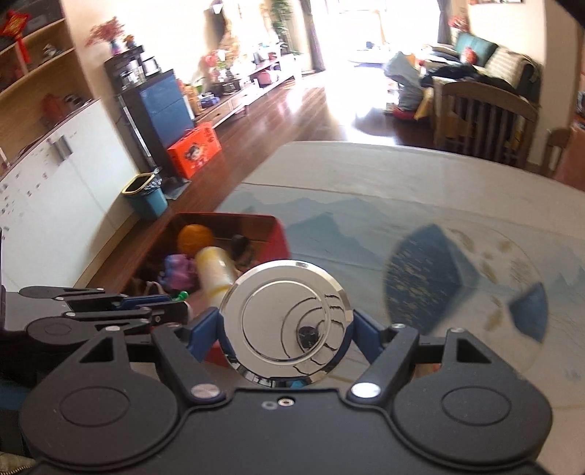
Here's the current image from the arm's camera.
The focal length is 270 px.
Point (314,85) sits 345 cm from the camera.
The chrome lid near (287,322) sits 12 cm from the camera.
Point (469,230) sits 34 cm from the camera.
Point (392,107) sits 219 cm from the camera.
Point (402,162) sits 47 cm from the camera.
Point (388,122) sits 225 cm from the camera.
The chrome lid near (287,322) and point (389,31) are 483 cm apart.
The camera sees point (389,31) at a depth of 304 cm.
